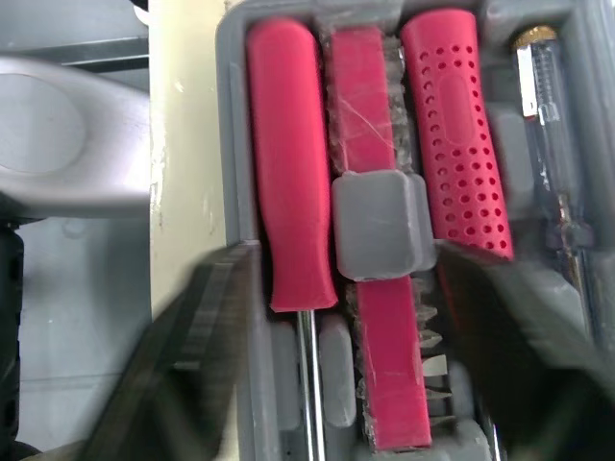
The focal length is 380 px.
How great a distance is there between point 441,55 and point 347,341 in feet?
0.290

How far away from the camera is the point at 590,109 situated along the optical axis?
10.8 cm

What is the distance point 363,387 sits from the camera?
0.106 meters

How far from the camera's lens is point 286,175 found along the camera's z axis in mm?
107

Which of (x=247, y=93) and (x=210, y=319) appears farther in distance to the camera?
(x=247, y=93)

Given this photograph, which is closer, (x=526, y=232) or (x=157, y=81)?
(x=526, y=232)

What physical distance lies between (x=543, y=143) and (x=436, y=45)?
1.72 inches

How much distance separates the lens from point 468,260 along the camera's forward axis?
91 mm

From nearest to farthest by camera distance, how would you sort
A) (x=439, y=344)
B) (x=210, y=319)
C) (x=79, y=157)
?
1. (x=210, y=319)
2. (x=439, y=344)
3. (x=79, y=157)

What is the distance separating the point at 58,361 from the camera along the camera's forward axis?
31.45 inches

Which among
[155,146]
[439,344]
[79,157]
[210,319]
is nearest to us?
[210,319]

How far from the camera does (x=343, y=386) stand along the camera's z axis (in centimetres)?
10.7

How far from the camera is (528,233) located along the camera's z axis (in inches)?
4.40

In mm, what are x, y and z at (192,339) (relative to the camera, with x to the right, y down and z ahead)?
(-19, 19, 62)

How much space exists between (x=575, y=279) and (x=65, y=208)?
256 mm

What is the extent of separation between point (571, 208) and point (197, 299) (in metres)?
0.107

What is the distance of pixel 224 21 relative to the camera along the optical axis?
0.374 feet

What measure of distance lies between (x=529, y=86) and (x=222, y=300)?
4.30 inches

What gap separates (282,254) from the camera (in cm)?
10.7

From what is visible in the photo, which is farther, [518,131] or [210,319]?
[518,131]

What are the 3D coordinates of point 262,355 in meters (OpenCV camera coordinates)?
(-0.013, 0.037, 0.107)

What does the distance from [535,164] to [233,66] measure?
96 mm

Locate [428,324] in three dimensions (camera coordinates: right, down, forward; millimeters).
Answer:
(35, 28, 109)
